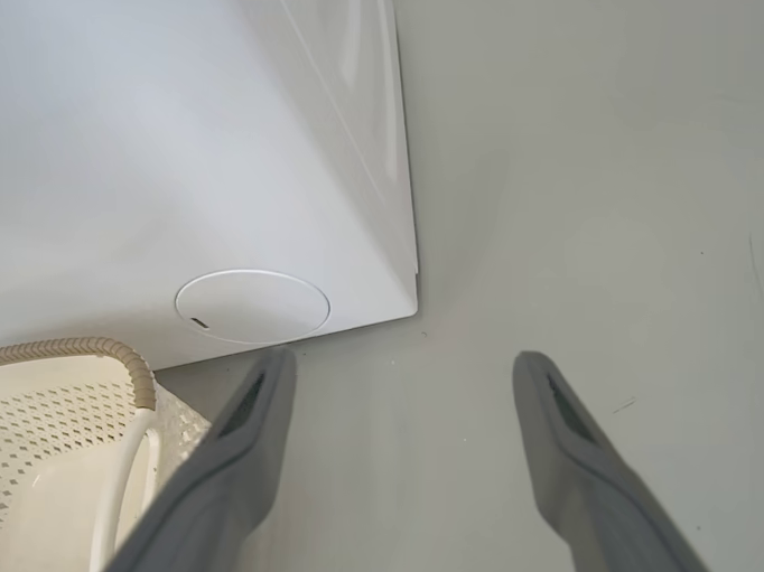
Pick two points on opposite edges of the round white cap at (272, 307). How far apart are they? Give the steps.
True size ≈ 10.8 cm
Edge pixels: (176, 307), (329, 307)
Size in the image = 329 - 176 = 153 px
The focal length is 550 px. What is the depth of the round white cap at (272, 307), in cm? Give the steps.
Depth = focal length × true size / size in the image = 550 × 10.8 / 153 = 38.8 cm
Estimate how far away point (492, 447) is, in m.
0.36
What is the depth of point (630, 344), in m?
0.36
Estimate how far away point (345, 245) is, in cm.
33.5
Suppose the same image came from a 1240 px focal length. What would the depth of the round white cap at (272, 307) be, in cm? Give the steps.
Depth = focal length × true size / size in the image = 1240 × 10.8 / 153 = 87.5 cm
